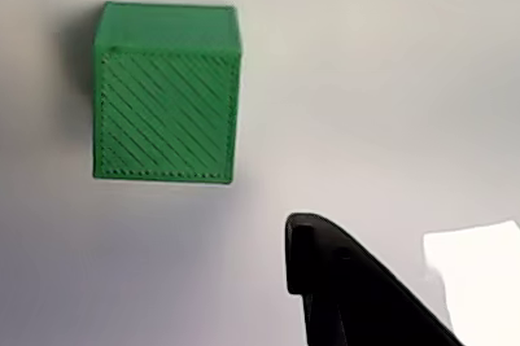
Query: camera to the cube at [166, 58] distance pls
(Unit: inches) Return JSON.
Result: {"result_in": 3.9}
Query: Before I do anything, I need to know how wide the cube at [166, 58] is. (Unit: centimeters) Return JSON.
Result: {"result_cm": 2.0}
